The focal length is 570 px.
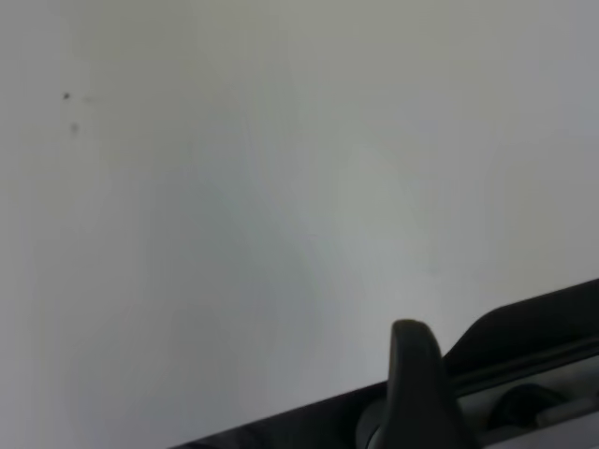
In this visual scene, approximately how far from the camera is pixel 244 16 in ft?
1.260

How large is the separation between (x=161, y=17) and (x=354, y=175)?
165 mm

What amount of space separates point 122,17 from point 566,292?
35.0cm

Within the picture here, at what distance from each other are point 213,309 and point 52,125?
158 mm

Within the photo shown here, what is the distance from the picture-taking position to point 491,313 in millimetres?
387

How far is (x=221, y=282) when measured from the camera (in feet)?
1.230

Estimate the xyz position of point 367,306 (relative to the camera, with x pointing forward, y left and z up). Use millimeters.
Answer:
(378, -41, -50)

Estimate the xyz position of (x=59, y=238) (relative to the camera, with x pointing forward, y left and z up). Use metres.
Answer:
(0.372, 0.158, -0.004)

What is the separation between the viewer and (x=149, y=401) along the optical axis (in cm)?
36.9

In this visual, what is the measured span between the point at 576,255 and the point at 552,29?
15.4cm

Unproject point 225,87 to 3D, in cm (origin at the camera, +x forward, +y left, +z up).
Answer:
(38.1, 5.3, 9.6)

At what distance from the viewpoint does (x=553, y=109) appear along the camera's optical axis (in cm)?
39.0

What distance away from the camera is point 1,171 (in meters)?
0.372

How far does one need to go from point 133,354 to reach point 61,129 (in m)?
0.153

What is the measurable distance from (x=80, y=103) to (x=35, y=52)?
44mm

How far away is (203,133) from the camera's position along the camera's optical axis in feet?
1.244

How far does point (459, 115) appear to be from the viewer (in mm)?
387

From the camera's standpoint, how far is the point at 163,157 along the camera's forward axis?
377 millimetres
